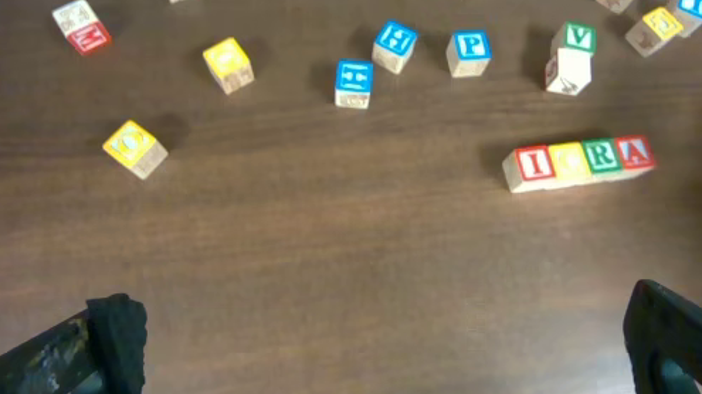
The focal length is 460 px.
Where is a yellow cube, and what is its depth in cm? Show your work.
Location: (226, 57)
Opposite edges: (218, 45), (241, 87)
Size in the image = √((241 − 218)² + (87 − 45)²) = 48 px
True size ≈ 4.1 cm
Depth = focal length × true size / size in the image = 460 × 4.1 / 48 = 39.3 cm
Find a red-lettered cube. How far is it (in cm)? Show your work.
Location: (529, 169)
Opposite edges: (505, 173), (551, 165)
Size in the image = √((551 − 505)² + (173 − 165)²) = 47 px
True size ≈ 3.8 cm
Depth = focal length × true size / size in the image = 460 × 3.8 / 47 = 37.2 cm
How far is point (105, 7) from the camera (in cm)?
44.2
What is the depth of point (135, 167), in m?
0.36
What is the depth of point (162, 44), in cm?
43.1
